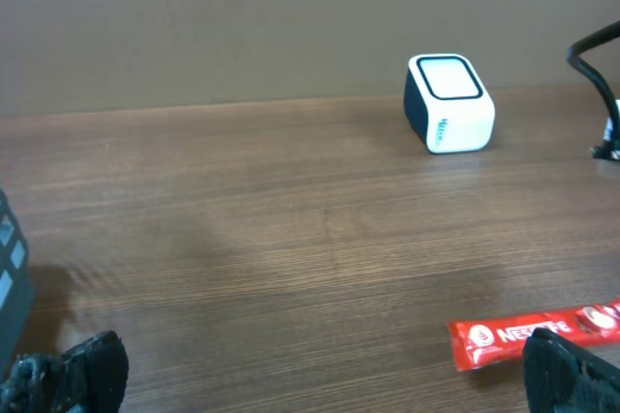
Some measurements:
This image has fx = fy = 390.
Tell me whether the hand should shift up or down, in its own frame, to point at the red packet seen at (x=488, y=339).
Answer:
Down.
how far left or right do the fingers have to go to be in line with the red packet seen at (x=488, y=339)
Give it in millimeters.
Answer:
108 mm right.
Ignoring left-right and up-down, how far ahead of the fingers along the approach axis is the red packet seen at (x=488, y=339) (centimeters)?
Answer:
12.3 cm.
